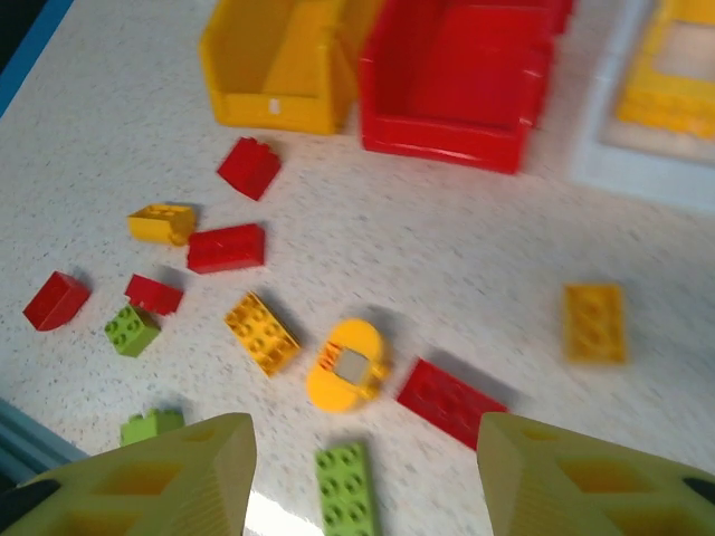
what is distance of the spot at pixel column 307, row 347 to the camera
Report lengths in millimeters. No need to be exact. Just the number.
327
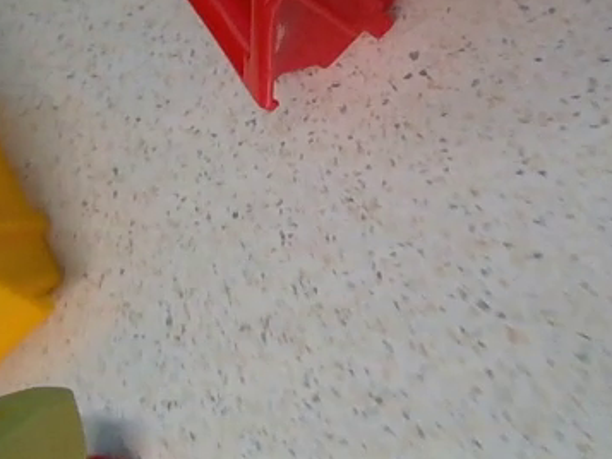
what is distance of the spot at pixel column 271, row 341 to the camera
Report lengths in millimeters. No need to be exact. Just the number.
304
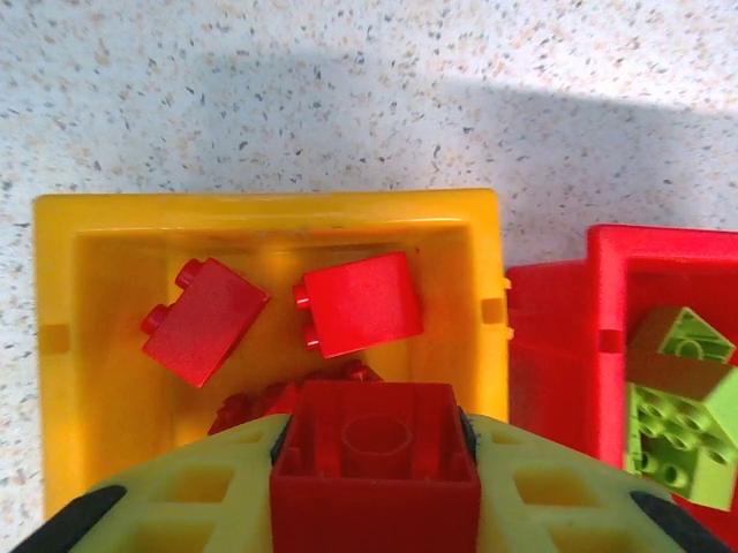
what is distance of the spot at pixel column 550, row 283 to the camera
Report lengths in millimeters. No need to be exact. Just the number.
166
